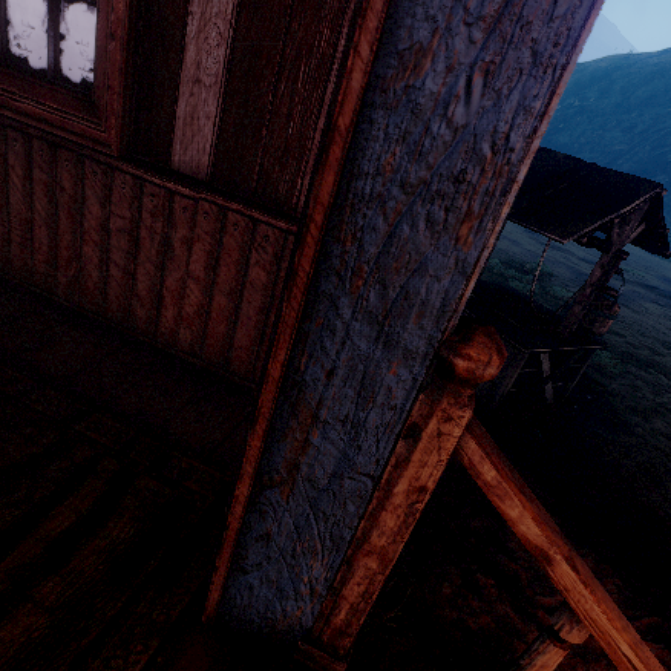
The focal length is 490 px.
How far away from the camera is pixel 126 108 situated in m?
2.08

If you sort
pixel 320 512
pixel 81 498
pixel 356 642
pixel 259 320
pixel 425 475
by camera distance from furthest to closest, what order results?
1. pixel 259 320
2. pixel 81 498
3. pixel 356 642
4. pixel 320 512
5. pixel 425 475

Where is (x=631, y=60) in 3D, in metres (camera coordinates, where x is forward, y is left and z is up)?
(41.19, -23.44, 21.69)

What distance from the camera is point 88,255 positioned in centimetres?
241

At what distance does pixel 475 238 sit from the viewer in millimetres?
783

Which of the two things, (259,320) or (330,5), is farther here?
(259,320)

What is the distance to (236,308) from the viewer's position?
226 centimetres

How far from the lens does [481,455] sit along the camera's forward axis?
0.92 metres

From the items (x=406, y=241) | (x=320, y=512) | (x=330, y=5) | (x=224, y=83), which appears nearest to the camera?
(x=406, y=241)

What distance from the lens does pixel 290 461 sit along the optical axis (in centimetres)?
105

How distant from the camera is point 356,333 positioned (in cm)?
90

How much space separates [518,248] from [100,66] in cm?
1220

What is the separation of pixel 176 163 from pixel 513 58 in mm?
1768

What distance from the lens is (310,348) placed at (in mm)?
940

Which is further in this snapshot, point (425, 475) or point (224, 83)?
point (224, 83)

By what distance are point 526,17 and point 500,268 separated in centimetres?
980

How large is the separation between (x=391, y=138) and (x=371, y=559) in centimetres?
86

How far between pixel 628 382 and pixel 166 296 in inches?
253

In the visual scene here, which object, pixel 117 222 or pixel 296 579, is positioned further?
pixel 117 222

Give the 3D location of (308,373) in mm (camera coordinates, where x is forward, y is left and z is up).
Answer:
(961, 55, -77)

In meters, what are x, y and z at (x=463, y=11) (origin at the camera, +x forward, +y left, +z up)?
(0.69, -0.17, 0.43)

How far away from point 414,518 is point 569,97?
149ft

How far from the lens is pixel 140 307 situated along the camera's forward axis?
243 centimetres
